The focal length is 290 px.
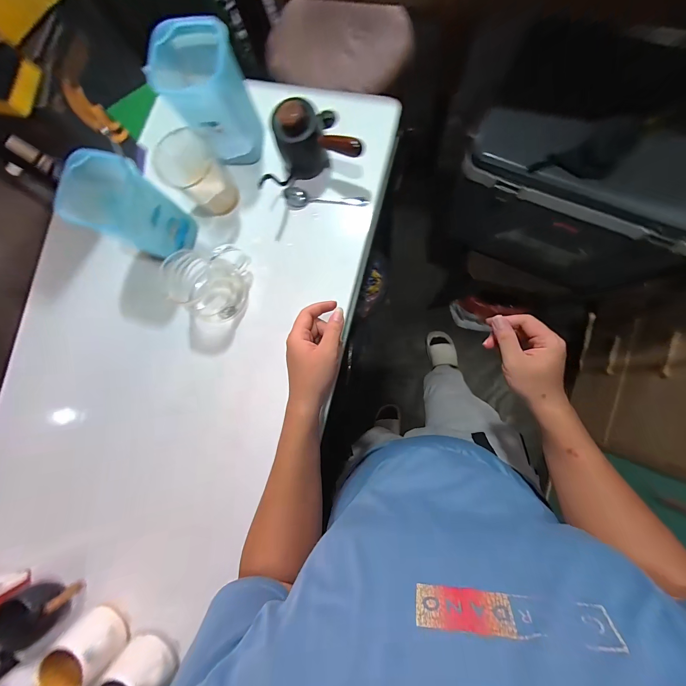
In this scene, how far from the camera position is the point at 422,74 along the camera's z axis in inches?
39.12

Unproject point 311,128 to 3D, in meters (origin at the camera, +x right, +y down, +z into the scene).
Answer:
(-0.045, -0.310, 0.425)

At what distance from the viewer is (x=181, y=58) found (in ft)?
1.285

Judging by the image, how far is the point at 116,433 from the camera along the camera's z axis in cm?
81.4

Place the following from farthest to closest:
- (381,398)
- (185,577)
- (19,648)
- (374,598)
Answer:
(381,398), (185,577), (19,648), (374,598)

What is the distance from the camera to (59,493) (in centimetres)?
67.1

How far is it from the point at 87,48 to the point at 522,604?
0.780m

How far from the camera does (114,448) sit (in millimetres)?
802

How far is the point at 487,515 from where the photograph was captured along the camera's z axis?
10.46 inches

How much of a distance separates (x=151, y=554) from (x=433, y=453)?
871mm

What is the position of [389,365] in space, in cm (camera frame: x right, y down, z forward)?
(23.4, 11.7, 149.5)

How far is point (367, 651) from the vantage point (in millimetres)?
156

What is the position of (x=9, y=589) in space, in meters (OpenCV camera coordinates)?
(-0.560, 0.414, 0.494)

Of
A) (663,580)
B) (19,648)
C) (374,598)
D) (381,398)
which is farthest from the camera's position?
(381,398)

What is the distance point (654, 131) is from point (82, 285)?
1.184 meters

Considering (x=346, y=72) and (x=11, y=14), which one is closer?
(x=11, y=14)

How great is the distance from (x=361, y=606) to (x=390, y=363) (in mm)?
1334

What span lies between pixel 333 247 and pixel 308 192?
0.319 ft

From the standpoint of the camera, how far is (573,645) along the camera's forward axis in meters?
0.151

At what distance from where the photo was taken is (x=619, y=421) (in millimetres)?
888

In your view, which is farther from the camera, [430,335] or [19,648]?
[430,335]

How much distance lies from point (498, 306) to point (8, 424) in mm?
1363

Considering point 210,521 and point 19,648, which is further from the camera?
point 210,521
